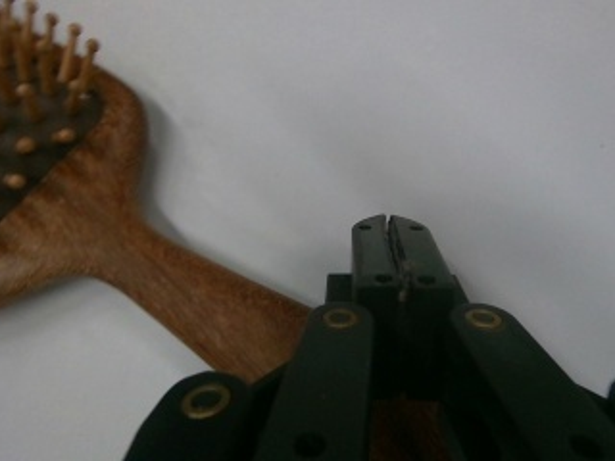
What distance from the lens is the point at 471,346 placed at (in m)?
0.064

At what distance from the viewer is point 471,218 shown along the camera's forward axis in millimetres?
121

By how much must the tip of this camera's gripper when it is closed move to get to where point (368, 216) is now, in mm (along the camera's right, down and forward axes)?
(-1, -13, 12)

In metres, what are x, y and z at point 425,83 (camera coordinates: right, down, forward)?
(0.041, -0.051, 0.141)

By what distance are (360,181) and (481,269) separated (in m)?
0.044

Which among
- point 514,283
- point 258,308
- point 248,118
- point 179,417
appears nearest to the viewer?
point 179,417

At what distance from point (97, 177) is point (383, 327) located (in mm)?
75

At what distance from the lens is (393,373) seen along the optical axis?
0.260 feet

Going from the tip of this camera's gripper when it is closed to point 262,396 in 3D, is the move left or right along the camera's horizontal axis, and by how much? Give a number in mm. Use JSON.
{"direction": "left", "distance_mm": 26}

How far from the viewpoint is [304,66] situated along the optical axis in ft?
0.479

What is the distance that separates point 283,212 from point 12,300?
0.069 m

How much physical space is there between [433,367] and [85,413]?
0.283ft

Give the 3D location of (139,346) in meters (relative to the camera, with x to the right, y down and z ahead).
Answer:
(-0.042, 0.029, 0.108)

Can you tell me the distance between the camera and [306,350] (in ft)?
0.215

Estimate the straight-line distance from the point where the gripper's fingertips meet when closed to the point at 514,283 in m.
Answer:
0.040

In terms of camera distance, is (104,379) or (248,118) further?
(248,118)

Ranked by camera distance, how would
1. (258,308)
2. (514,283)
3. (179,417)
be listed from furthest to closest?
(514,283)
(258,308)
(179,417)

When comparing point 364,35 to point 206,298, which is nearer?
point 206,298

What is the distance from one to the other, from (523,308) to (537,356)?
0.182 ft

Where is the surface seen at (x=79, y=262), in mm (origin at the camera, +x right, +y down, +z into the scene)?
(-50, 7, 96)

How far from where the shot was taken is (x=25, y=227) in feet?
0.320

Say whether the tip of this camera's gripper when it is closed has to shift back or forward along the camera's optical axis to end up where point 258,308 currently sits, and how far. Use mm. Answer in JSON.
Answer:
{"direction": "back", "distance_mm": 20}

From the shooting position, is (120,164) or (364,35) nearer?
(120,164)

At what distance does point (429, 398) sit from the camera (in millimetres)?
78

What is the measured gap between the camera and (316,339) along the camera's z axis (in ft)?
0.224

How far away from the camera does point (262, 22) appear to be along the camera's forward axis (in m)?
0.155

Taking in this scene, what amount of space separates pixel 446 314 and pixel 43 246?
8.7 cm
